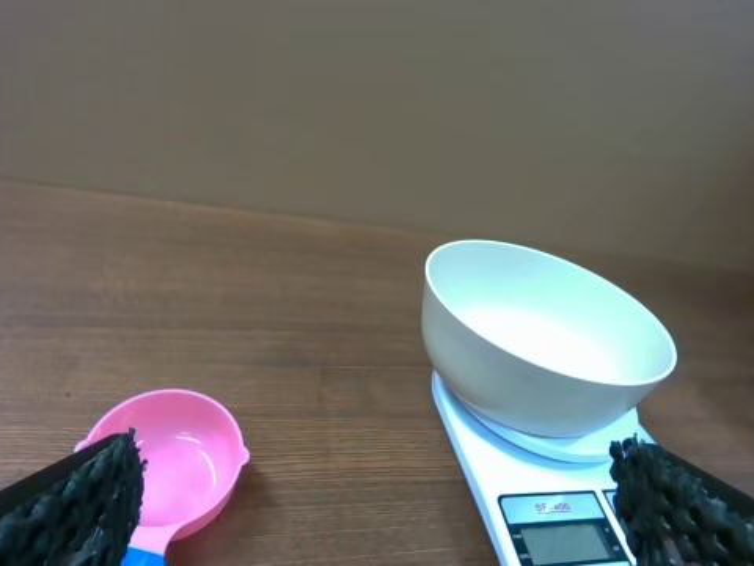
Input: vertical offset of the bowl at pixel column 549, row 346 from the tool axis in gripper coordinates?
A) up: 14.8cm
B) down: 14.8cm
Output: B
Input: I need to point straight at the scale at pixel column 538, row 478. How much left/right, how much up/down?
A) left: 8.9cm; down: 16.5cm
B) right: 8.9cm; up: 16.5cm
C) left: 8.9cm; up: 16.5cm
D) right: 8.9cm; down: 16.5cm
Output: D
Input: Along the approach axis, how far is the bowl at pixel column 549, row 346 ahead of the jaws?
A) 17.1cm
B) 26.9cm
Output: B
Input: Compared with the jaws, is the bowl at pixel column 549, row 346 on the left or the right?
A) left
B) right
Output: B
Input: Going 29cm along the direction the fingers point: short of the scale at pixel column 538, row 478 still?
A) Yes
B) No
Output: B
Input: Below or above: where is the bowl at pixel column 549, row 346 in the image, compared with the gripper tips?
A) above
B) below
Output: A
